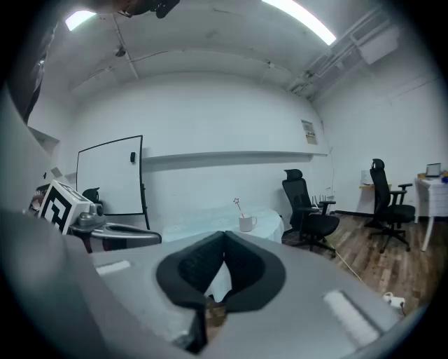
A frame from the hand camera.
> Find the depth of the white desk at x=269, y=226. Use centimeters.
The white desk at x=269, y=226 appears at a camera distance of 64.3 cm.
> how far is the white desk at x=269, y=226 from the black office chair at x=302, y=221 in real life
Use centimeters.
The real-world distance between the black office chair at x=302, y=221 and the white desk at x=269, y=226 is approximately 69.4 cm.
